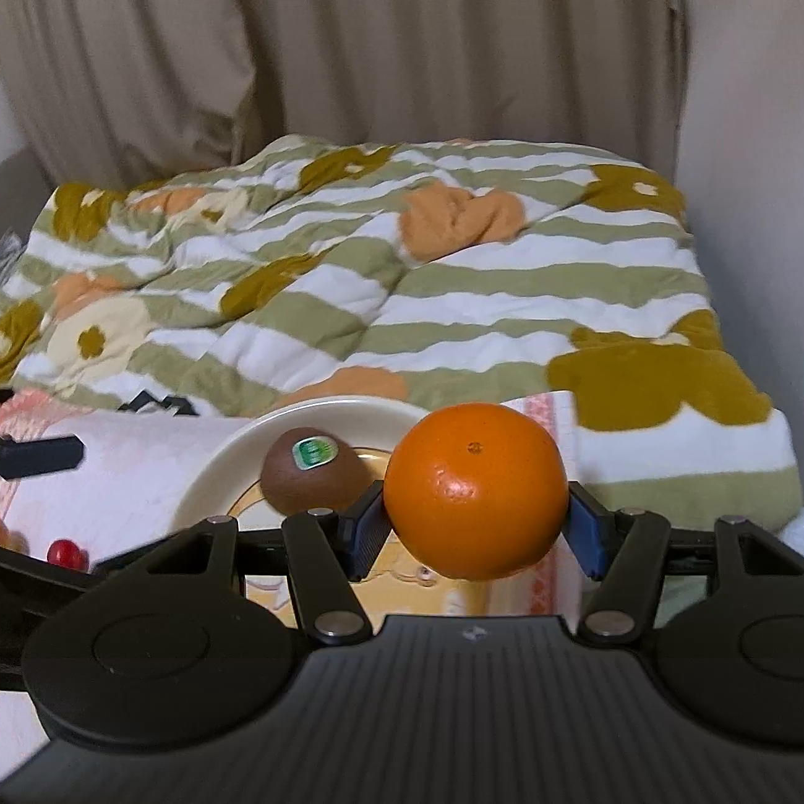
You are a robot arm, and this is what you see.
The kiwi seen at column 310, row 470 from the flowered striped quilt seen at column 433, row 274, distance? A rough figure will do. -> 53 centimeters.
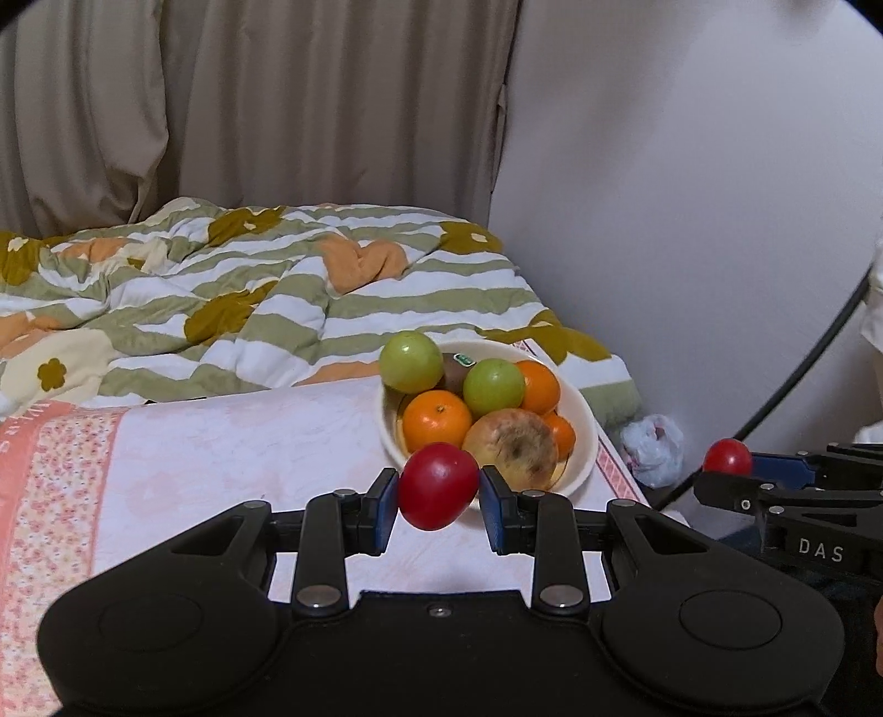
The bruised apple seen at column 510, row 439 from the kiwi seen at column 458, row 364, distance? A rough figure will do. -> 11 centimeters.
